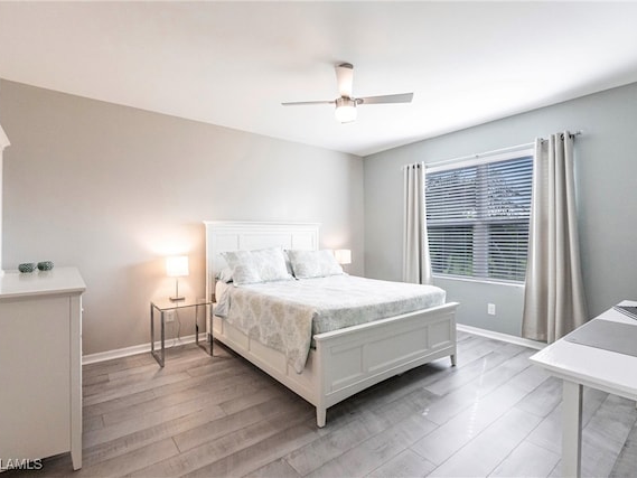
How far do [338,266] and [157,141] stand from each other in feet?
8.32

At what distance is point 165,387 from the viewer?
2610 millimetres

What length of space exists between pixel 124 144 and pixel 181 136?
0.58 m

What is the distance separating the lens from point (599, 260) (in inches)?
116

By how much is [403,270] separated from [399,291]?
1811 mm

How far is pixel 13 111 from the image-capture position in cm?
279

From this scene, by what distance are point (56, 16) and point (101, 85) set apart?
94cm

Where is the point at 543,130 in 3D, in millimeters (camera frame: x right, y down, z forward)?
(2377, -1146, 3302)

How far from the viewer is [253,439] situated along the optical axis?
6.31 feet

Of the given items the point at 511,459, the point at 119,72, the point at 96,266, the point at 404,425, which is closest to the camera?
the point at 511,459

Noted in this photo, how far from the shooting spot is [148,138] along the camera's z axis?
3406 millimetres

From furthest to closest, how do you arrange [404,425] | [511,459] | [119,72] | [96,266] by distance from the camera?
[96,266], [119,72], [404,425], [511,459]

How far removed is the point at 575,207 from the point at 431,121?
5.71 ft

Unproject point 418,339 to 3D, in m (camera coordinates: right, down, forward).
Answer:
(0.85, 0.86, 2.69)

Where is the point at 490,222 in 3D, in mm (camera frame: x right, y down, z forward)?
(2104, -205, 3824)

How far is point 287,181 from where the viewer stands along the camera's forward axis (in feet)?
14.7

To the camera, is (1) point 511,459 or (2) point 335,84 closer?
(1) point 511,459

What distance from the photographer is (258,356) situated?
2750mm

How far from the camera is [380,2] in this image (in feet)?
6.00

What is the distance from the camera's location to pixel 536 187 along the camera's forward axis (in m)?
3.28

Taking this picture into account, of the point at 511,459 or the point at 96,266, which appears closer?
the point at 511,459

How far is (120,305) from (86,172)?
53.0 inches

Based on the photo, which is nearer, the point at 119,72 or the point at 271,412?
the point at 271,412
